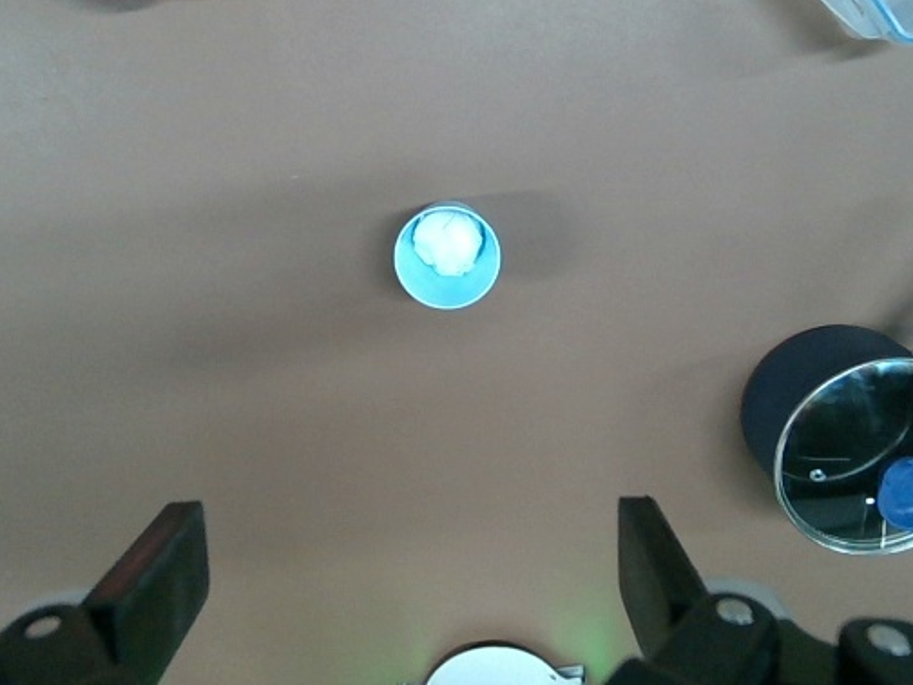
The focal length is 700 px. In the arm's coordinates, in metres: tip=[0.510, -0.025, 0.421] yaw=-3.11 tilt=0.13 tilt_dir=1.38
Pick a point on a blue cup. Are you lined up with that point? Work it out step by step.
Blue cup: at (439, 290)
Where the gripper would land: (457, 198)
Offset right in the image ~ -0.014 m
Offset up in the image ~ -0.067 m
Image right, in the arm's axes = (cos(yaw), sin(yaw)) = (cos(-3.11), sin(-3.11)) = (-1.000, -0.032)
Image up, in the arm's axes = (-sin(yaw), cos(yaw)) = (0.032, -1.000)
Move = offset right * image right + offset up * image up = -0.014 * (-1.000, -0.032) + (-0.067) * (0.032, -1.000) = (0.012, 0.067) m
Goal = tip + move = (0.510, -0.025) + (0.012, 0.067) = (0.522, 0.042) m
Length of the move = sqrt(0.012**2 + 0.067**2) = 0.068 m
Lined up (within 0.02 m)? 0.068 >= 0.02, so no
